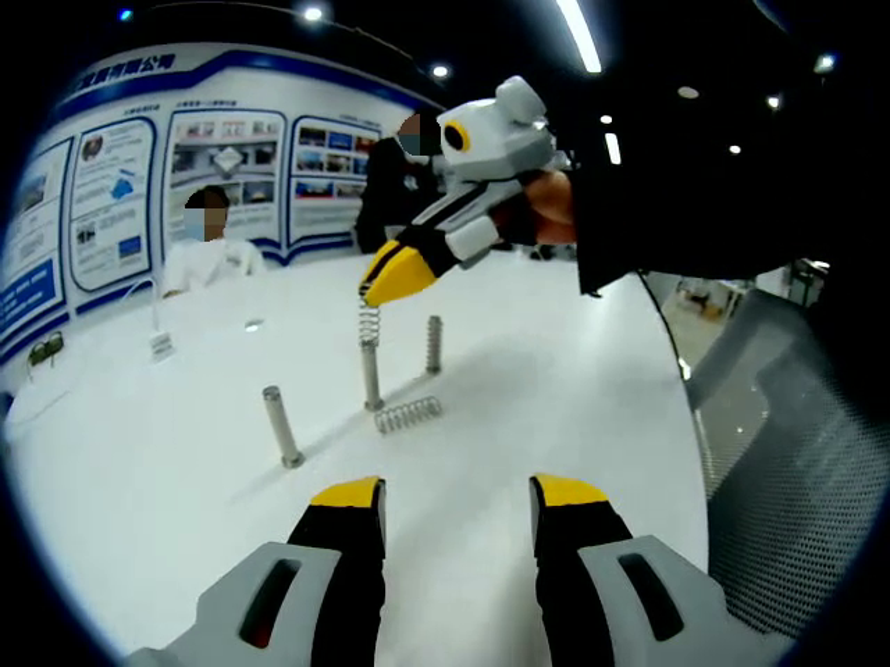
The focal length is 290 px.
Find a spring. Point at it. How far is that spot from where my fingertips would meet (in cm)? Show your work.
Where the fingertips would meet: at (460, 478), depth ≈ 11.6 cm
Spring: at (403, 416), depth ≈ 22.9 cm
Ahead = object depth − fingertip depth = 22.9 − 11.6 = 11.3 cm
Right of the fingertips ≈ -4.2 cm
Down from the fingertips ≈ 0.2 cm
Straight-line distance = √(ahead² + right² + down²) = √(11.3² + (-4.2)² + 0.2²) = 12.1 cm
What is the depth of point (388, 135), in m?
2.358
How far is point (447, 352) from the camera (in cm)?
35.1
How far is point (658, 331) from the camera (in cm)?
48.3
